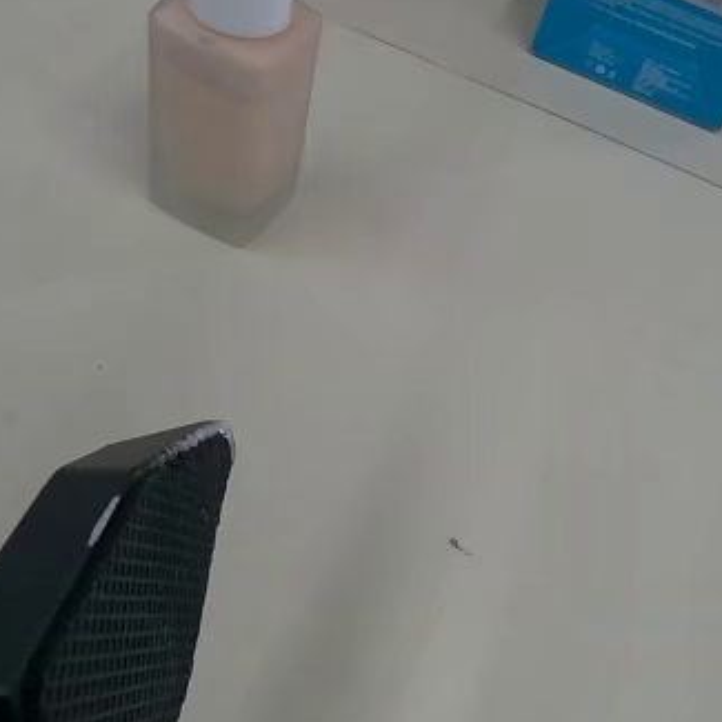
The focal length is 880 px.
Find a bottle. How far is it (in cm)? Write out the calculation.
Position in the image: (232, 32)
Edge pixels: (149, 43), (316, 43)
Apparent span = 316 - 149 = 167 px
Physical span ~ 4.0 cm
Depth = focal length * physical span / apparent span = 880 * 4.0 / 167 = 21.1 cm
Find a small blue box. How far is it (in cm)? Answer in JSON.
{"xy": [660, 14], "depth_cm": 32.3}
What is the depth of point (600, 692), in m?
0.196
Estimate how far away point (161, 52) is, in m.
0.212
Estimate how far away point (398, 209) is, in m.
0.274
